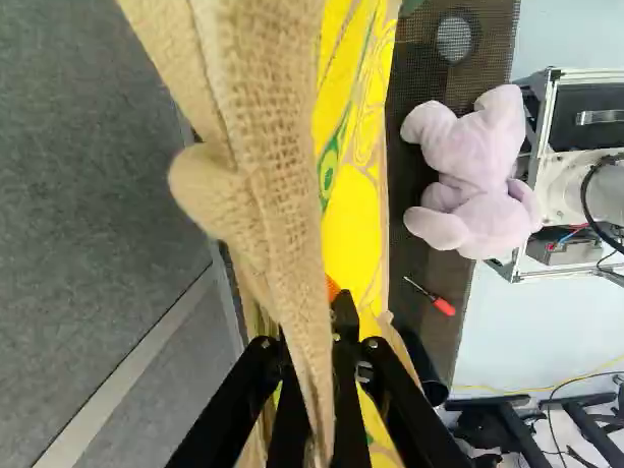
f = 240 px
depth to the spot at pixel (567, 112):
56 cm
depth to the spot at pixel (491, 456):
169 cm
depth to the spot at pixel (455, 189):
43 cm
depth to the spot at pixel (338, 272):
29 cm
